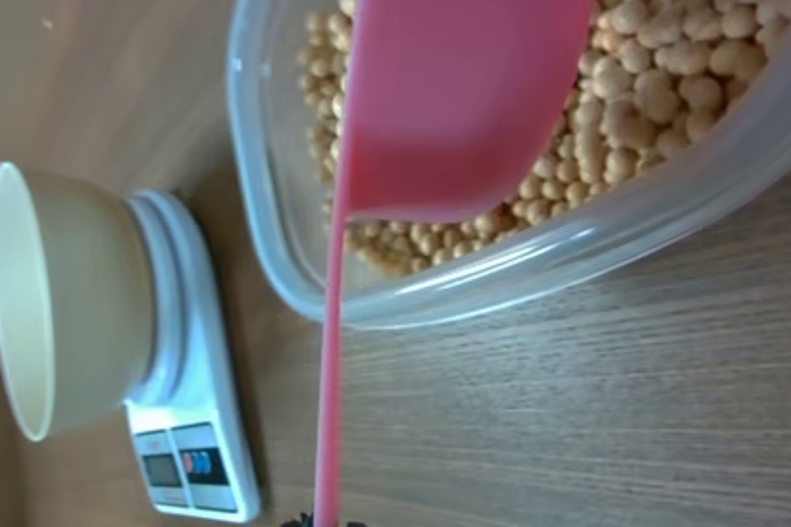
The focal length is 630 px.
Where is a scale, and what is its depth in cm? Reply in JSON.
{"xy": [189, 441], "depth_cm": 39.1}
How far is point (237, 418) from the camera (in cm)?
36.0
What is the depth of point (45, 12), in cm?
62.5
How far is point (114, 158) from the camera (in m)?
0.516
